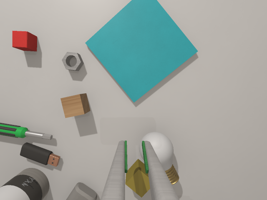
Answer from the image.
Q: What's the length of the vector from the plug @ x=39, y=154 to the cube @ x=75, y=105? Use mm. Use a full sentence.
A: Measured in 3D, the distance from the plug @ x=39, y=154 to the cube @ x=75, y=105 is 82mm.
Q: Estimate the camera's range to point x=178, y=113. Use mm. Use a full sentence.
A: Measured from the camera, point x=178, y=113 is 172mm away.
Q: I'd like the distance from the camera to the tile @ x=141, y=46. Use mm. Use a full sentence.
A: The tile @ x=141, y=46 is at a depth of 160mm.
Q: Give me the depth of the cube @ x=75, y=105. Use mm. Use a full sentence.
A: Relative to the camera, the cube @ x=75, y=105 sits at a depth of 149mm.
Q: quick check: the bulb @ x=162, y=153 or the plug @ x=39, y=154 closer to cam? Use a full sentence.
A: Depth-wise, of the bulb @ x=162, y=153 and the plug @ x=39, y=154, the nearer is the bulb.
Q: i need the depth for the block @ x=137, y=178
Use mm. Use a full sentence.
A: The block @ x=137, y=178 is at a depth of 155mm.
